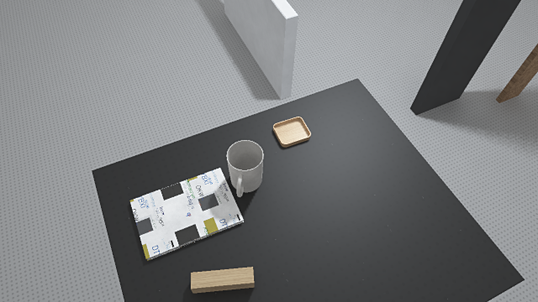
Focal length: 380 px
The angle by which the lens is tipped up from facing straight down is 34°.
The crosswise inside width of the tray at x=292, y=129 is 7.7 centimeters.
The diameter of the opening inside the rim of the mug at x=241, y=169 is 8.8 centimeters.
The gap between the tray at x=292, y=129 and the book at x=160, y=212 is 18.8 centimeters.
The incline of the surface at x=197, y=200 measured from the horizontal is 0°.
